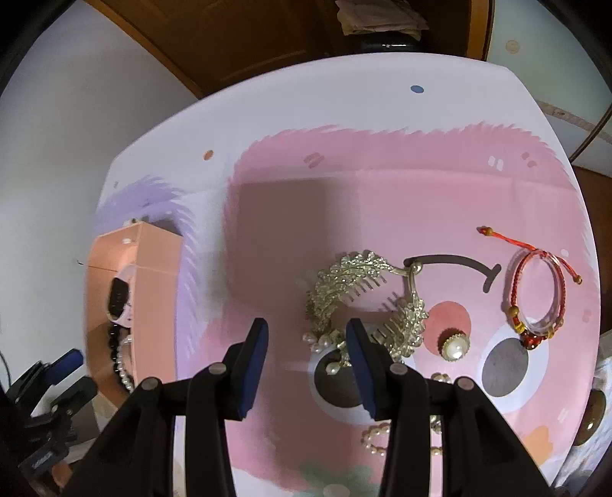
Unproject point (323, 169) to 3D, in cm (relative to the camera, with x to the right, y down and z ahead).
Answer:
(1.2, -6.9, 16.3)

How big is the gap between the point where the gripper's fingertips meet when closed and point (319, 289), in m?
0.028

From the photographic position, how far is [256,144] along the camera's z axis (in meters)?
0.188

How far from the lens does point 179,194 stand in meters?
0.209

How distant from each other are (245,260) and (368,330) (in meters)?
0.099

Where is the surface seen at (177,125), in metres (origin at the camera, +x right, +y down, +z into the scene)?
(-0.176, -0.188, 0.242)

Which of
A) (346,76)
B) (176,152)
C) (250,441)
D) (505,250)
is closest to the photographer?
(505,250)

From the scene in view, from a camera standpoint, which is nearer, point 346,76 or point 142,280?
point 142,280

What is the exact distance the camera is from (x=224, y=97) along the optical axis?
221mm

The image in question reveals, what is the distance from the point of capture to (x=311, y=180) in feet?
0.538

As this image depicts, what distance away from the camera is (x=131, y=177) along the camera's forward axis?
0.852 feet

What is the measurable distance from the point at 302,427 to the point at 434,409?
0.105 m

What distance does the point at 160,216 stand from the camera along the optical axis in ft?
0.698

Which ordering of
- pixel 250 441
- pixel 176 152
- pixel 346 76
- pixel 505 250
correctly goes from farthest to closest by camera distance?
pixel 176 152 → pixel 346 76 → pixel 250 441 → pixel 505 250

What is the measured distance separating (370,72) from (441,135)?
10.2cm

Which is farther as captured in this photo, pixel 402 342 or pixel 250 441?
pixel 250 441

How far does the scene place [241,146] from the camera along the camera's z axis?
193 mm

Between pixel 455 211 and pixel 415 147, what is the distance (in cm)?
5.7

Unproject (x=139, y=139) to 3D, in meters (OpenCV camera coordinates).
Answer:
(-0.285, -0.211, 0.280)

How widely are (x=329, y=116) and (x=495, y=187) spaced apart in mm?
145

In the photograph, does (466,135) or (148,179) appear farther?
(148,179)

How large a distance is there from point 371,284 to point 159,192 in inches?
9.65

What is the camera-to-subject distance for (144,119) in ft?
2.454

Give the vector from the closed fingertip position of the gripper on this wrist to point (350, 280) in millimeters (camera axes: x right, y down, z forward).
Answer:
(26, -26, 13)

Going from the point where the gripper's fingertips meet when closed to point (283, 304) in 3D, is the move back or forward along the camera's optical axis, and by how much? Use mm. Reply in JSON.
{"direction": "forward", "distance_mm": 24}

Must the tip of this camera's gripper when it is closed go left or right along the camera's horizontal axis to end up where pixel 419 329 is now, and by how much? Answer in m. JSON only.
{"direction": "right", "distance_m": 0.063}

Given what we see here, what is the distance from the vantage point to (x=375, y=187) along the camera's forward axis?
0.149 m
